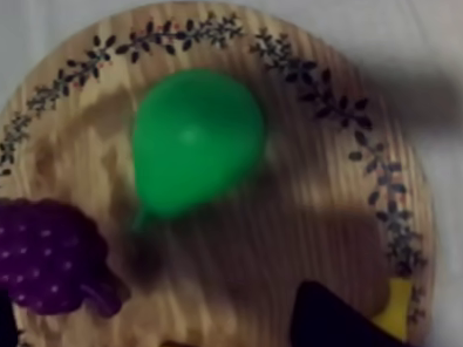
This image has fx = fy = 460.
The board and the pear: which one is nearer to the camera?
Answer:
the pear
Grasp planning: width of the pear, in inches?
Answer:
2.5 inches
Estimate how far the pear located at [196, 142] lies from the board located at [317, 212] in the physical scene. [inches]
Answer:
3.1 inches
